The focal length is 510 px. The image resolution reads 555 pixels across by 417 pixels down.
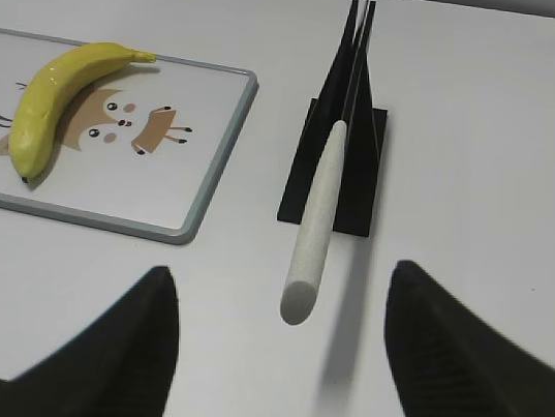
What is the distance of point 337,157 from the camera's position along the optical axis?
1.010 ft

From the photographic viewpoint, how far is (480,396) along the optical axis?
7.2 cm

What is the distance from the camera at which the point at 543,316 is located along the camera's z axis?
0.368 meters

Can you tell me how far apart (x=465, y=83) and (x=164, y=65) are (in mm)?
314

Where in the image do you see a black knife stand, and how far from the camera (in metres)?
(362,167), 0.444 metres

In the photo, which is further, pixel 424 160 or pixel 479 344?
pixel 424 160

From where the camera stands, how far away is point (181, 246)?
1.325ft

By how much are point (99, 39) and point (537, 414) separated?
586 mm

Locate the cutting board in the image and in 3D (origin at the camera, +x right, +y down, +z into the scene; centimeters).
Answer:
(211, 146), at (-6.0, -5.6, 46.1)

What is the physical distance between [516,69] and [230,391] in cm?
44.0

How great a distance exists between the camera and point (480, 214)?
423 millimetres

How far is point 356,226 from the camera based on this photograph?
1.347ft

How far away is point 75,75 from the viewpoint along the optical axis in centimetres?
47.4

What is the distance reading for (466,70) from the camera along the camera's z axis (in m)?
0.536

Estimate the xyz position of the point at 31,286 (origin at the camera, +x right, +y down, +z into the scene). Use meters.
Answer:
(-0.181, 0.057, 0.382)

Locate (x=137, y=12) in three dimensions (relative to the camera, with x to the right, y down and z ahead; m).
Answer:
(-0.162, -0.227, 0.593)

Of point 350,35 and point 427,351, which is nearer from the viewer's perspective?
point 427,351

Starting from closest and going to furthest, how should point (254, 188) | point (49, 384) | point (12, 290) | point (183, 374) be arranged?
point (49, 384) → point (183, 374) → point (12, 290) → point (254, 188)

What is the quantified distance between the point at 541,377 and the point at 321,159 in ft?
0.788
